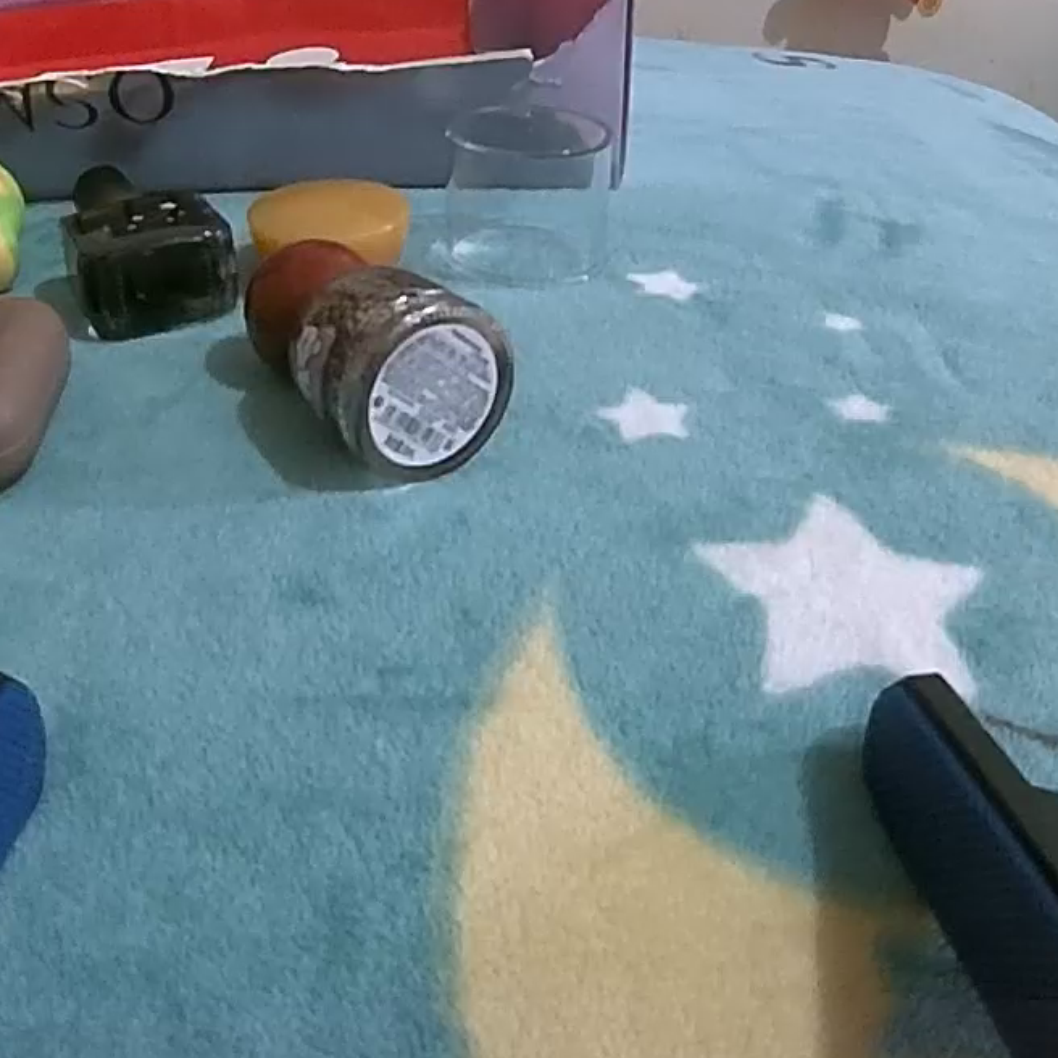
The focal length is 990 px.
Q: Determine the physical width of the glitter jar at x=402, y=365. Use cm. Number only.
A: 3.6
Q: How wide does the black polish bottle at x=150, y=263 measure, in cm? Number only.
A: 3.5
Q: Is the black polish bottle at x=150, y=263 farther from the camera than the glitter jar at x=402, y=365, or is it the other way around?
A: black polish bottle
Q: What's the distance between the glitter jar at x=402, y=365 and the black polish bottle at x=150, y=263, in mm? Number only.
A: 73
